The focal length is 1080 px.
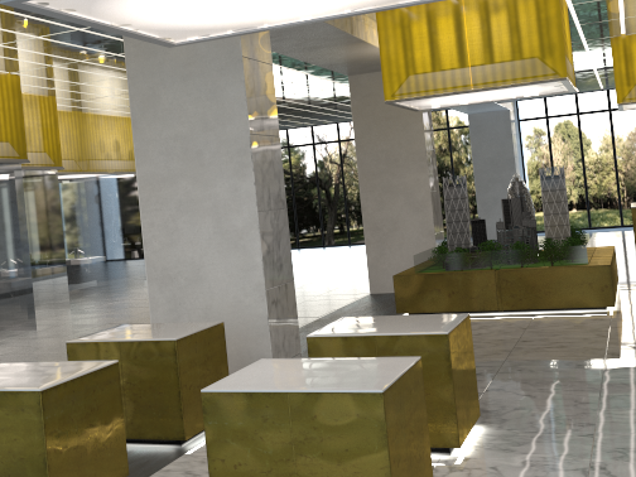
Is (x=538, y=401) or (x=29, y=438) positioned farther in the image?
(x=538, y=401)

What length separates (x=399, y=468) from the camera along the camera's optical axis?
317 inches

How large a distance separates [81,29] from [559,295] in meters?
9.81

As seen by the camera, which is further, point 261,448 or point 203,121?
point 203,121

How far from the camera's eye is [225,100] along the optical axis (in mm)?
14224

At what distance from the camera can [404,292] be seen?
22.2 metres

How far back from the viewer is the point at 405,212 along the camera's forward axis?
27736 mm

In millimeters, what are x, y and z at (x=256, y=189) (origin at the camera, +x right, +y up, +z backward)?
(-776, 620, -14246)

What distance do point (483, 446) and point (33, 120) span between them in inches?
761

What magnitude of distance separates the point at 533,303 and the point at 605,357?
5.41m

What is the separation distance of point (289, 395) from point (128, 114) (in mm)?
30152

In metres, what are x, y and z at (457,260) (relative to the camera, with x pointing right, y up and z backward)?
(2.48, -0.41, -22.30)

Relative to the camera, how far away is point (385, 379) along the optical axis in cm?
820

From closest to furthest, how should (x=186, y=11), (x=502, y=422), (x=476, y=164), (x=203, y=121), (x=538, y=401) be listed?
(x=186, y=11)
(x=502, y=422)
(x=538, y=401)
(x=203, y=121)
(x=476, y=164)

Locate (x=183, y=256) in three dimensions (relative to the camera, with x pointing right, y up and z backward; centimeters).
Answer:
(-174, -25, -1448)

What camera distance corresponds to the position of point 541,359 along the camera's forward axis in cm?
1642

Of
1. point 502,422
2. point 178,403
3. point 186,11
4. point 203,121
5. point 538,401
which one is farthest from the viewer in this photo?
point 203,121

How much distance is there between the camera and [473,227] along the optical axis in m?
25.5

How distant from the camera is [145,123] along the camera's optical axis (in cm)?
1450

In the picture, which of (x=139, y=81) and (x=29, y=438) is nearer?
(x=29, y=438)

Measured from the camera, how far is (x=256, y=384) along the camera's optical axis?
821 cm

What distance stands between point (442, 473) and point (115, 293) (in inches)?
973

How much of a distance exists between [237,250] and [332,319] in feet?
28.4
